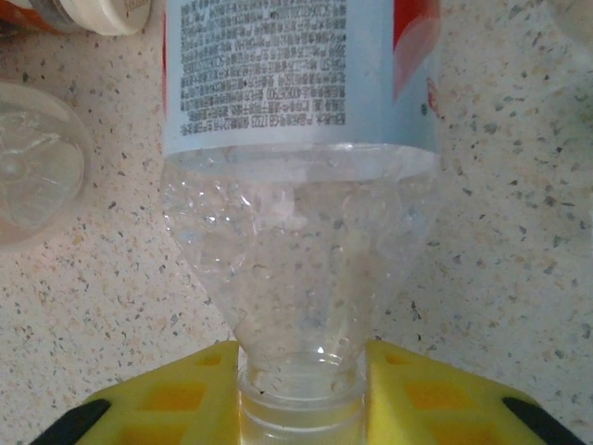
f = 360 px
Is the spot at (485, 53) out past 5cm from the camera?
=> Yes
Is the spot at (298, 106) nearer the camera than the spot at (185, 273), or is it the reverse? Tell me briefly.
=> Going with the spot at (298, 106).
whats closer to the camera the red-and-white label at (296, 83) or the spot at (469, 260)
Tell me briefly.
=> Closer: the red-and-white label at (296, 83)
